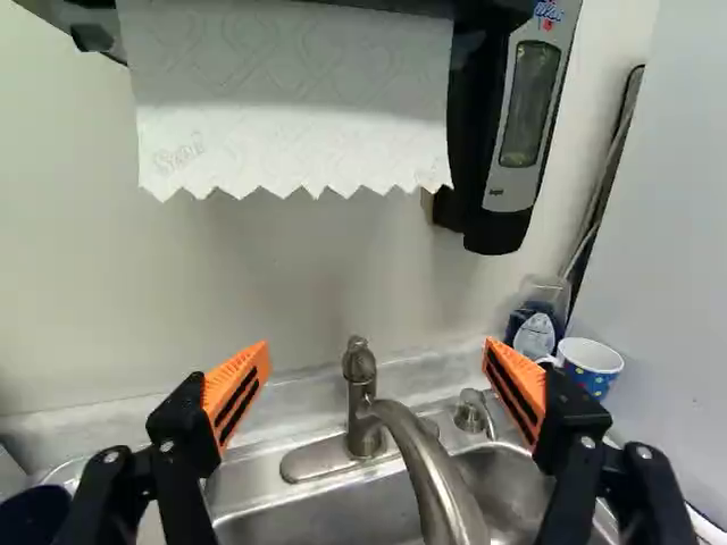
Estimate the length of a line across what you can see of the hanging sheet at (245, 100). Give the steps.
Physical size ≈ 19.8 cm
Opposite edges: (136, 100), (445, 100)
Size in pixels = 445 - 136 = 309 px
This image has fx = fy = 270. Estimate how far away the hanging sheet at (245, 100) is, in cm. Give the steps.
Depth = focal length · physical size / size in pixels = 270 · 19.8 / 309 = 17.3 cm
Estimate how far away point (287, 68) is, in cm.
16.8
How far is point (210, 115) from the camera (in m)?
0.164
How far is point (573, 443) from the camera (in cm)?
10.4
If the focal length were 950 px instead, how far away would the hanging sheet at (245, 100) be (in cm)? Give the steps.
Depth = focal length · physical size / size in pixels = 950 · 19.8 / 309 = 60.9 cm
